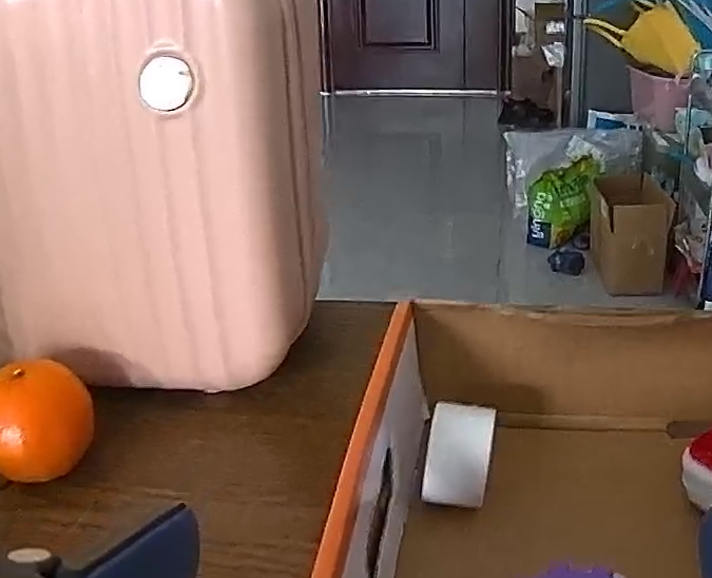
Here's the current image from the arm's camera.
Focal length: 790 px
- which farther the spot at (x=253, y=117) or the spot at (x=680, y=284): the spot at (x=680, y=284)
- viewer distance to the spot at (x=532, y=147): 8.7 ft
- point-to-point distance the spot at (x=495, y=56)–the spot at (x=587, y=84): 5.9 ft
